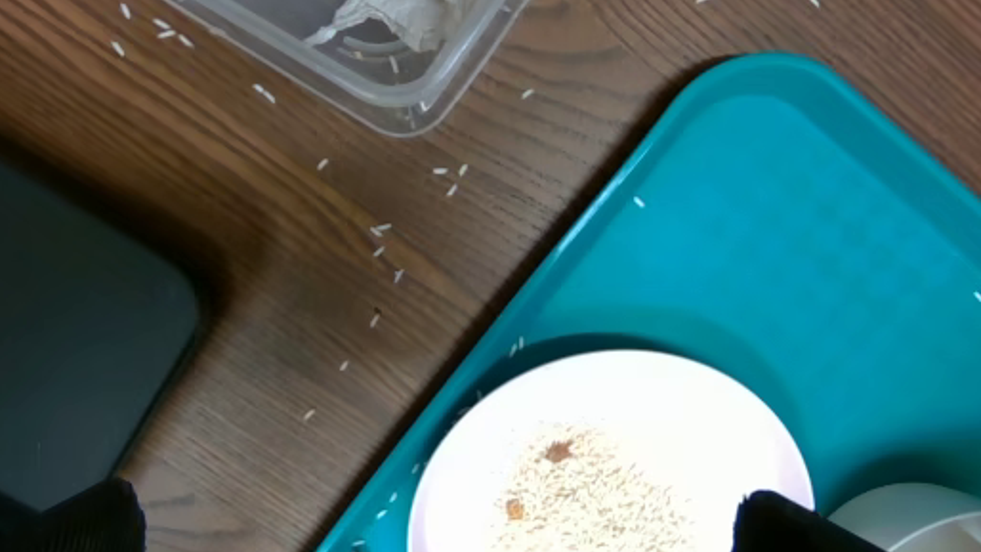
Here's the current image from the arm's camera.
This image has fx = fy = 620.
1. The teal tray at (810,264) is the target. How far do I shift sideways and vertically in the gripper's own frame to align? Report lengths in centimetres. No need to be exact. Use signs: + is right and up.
17, -4
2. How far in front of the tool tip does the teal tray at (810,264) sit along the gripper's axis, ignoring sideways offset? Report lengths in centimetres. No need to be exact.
19
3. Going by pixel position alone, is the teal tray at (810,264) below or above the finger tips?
above
